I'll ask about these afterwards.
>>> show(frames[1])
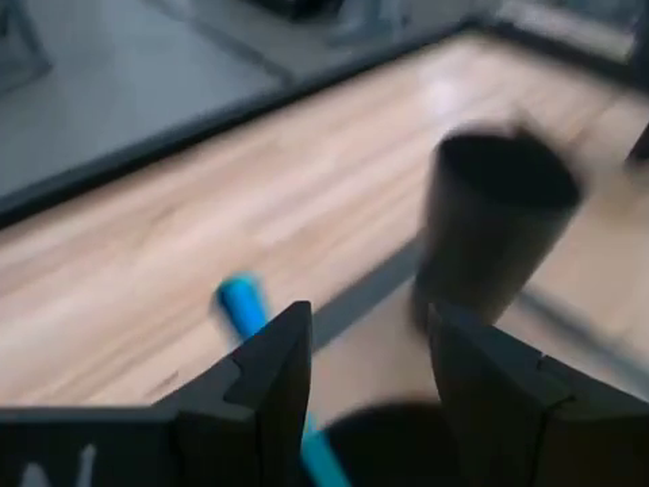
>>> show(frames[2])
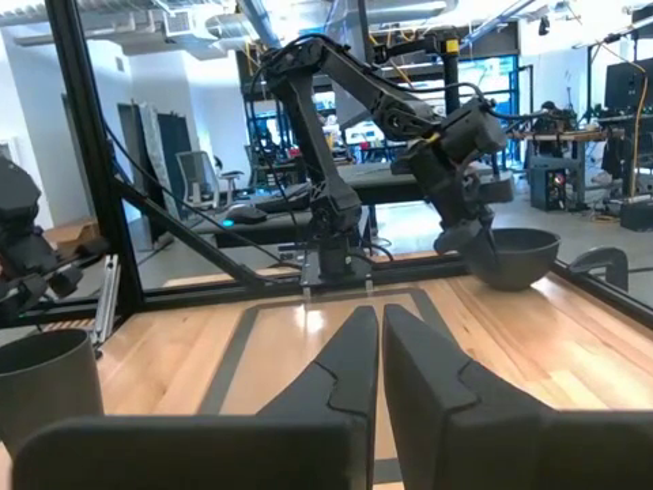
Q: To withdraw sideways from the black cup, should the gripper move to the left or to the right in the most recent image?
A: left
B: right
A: B
